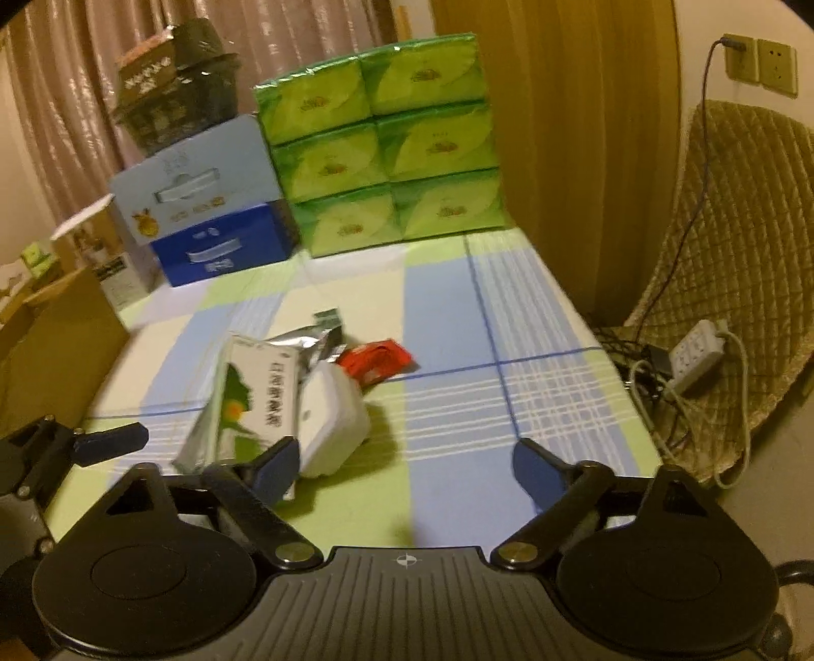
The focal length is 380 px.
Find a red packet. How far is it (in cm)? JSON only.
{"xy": [377, 361], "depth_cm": 30.3}
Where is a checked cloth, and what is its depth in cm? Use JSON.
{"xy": [458, 316], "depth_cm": 35.3}
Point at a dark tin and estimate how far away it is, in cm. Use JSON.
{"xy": [178, 87], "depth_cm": 33.2}
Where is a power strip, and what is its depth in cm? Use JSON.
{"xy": [697, 356], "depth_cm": 50.4}
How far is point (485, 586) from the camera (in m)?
0.048
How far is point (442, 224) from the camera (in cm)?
46.1
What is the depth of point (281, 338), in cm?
30.9
